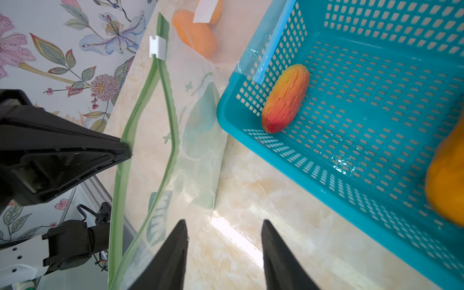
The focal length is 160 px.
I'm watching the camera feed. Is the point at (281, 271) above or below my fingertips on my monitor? below
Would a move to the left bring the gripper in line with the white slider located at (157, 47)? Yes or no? yes
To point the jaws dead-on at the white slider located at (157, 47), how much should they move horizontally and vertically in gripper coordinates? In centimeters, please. left by 6cm, up by 9cm
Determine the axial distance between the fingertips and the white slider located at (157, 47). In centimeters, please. 9cm
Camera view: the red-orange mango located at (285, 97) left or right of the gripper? right
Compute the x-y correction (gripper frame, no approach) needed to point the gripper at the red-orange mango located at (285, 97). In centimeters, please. right by 9cm, up by 3cm
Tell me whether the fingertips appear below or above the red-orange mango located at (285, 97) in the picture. below
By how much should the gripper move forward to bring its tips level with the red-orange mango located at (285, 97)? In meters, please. 0.19m
